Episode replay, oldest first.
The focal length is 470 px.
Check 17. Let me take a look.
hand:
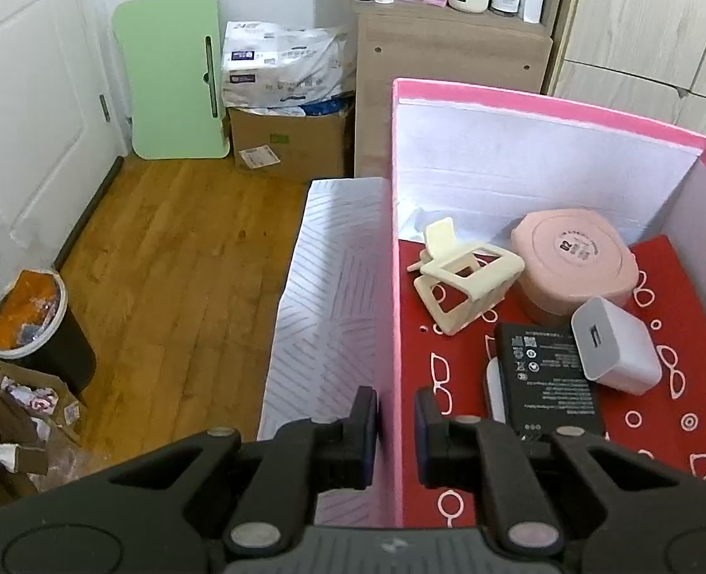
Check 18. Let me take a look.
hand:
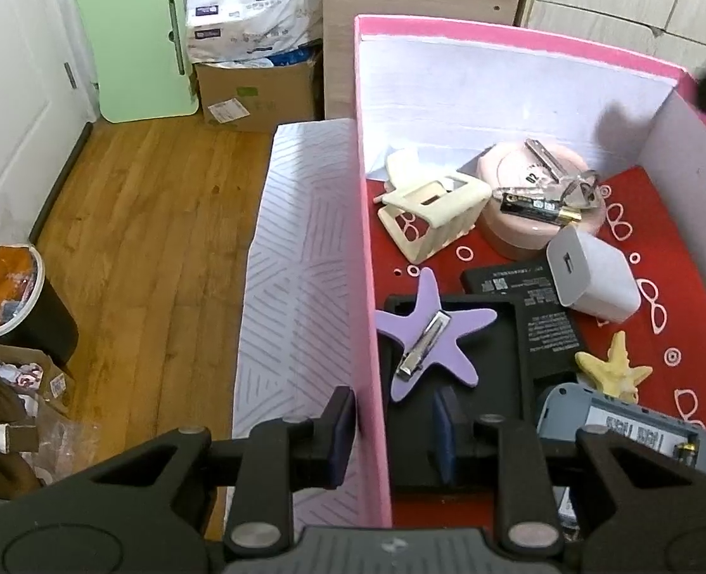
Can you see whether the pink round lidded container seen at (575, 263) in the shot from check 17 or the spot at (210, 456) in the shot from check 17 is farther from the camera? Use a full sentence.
Of the two, the pink round lidded container seen at (575, 263) in the shot from check 17 and the spot at (210, 456) in the shot from check 17, the farther is the pink round lidded container seen at (575, 263) in the shot from check 17.
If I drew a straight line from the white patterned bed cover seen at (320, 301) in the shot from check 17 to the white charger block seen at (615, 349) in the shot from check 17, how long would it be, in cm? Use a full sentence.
The actual distance between the white patterned bed cover seen at (320, 301) in the shot from check 17 and the white charger block seen at (615, 349) in the shot from check 17 is close to 15.5 cm.
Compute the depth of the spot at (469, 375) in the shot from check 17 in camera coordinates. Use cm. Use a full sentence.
The spot at (469, 375) in the shot from check 17 appears at a camera distance of 23.0 cm.
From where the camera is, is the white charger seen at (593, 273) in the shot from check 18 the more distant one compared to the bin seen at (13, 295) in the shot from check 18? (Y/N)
N
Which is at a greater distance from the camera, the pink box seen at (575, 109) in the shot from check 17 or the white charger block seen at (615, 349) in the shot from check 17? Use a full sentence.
As for the pink box seen at (575, 109) in the shot from check 17 and the white charger block seen at (615, 349) in the shot from check 17, the farther away is the pink box.
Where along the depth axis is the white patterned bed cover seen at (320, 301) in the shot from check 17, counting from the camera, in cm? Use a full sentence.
The distance between the lens and the white patterned bed cover seen at (320, 301) in the shot from check 17 is 26.0 cm.
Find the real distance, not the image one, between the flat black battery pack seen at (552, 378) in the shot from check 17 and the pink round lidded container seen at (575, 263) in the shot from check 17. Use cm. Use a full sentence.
distance from the flat black battery pack seen at (552, 378) in the shot from check 17 to the pink round lidded container seen at (575, 263) in the shot from check 17 is roughly 7.0 cm
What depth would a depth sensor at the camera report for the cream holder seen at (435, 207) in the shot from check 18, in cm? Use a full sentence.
From where the picture was taken, the cream holder seen at (435, 207) in the shot from check 18 is about 21.8 cm away.
